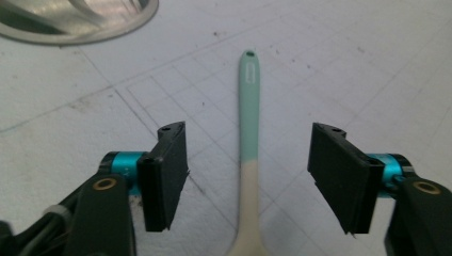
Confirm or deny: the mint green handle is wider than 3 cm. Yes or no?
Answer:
no
